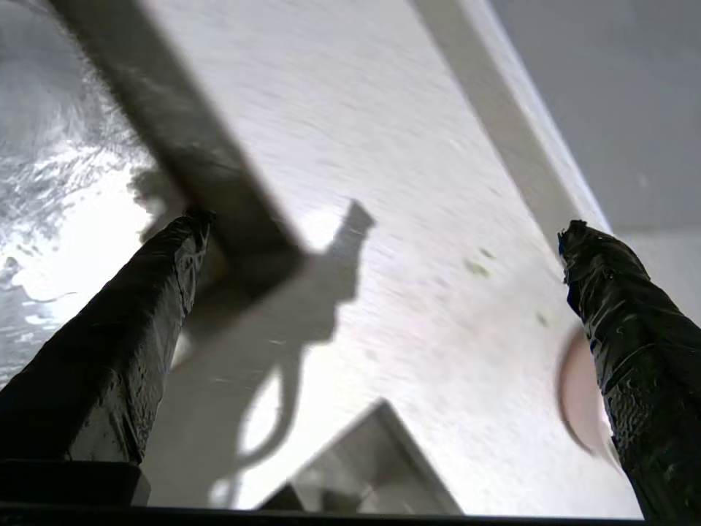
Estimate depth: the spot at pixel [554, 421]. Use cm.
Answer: 38.6 centimeters
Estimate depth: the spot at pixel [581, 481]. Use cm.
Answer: 39.5 centimeters
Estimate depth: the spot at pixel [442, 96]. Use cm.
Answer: 35.2 centimeters
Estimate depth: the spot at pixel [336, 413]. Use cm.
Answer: 31.2 centimeters
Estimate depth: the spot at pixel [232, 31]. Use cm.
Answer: 29.4 centimeters
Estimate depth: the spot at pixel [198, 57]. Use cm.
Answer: 28.5 centimeters
